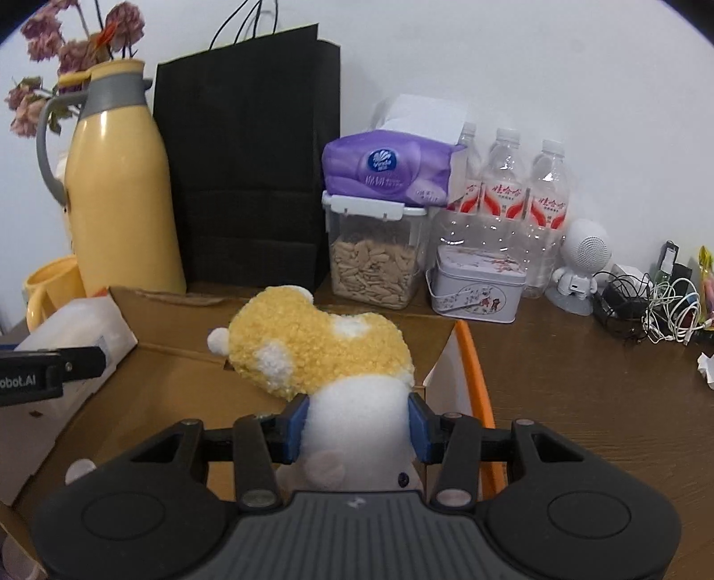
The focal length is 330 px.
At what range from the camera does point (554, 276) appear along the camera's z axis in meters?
0.433

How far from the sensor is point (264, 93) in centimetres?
30.0

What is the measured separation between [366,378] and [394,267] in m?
0.239

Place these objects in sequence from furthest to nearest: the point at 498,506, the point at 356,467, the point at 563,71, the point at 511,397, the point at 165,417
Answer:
1. the point at 563,71
2. the point at 511,397
3. the point at 165,417
4. the point at 356,467
5. the point at 498,506

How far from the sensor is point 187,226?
404 mm

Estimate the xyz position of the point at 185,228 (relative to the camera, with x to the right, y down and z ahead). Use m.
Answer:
(-0.241, -0.130, 0.406)

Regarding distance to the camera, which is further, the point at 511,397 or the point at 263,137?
the point at 263,137

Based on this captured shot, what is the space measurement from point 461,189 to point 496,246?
11.2 centimetres

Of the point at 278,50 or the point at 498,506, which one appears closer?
the point at 498,506

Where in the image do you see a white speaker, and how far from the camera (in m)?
(580, 263), 0.385 m

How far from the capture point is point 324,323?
6.03 inches

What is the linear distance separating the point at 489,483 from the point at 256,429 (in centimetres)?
9.5

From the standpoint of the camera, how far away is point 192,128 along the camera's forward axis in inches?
13.34

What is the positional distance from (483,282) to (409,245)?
3.70 inches

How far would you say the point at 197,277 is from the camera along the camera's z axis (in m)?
0.438

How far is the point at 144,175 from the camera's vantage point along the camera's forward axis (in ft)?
0.898

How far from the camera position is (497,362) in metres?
0.310

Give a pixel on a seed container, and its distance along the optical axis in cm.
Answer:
(375, 263), 35.9 cm

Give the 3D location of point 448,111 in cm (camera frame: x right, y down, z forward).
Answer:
(10.6, -24.7, 32.2)

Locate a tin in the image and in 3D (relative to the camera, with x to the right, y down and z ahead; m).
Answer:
(475, 286), at (0.131, -0.040, 0.354)
